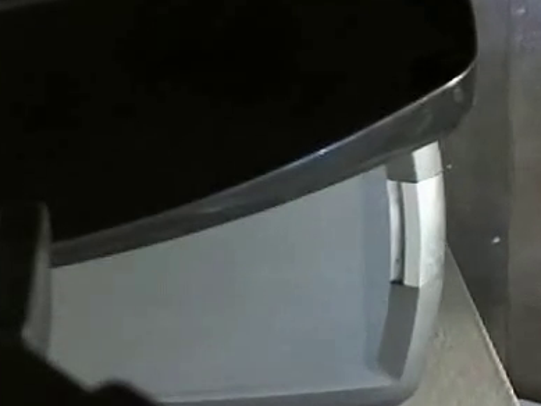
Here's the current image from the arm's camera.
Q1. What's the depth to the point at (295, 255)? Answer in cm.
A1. It's 62.6 centimetres away.

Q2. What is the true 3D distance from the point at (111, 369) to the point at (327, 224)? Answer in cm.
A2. They're about 16.4 centimetres apart.

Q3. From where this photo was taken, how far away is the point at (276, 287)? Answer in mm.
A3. Somewhere near 632 millimetres.

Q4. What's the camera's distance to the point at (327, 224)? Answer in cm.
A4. Looks like 62.1 centimetres.

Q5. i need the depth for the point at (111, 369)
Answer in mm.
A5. Estimated at 643 millimetres.

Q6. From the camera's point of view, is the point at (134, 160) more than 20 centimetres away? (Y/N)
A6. Y

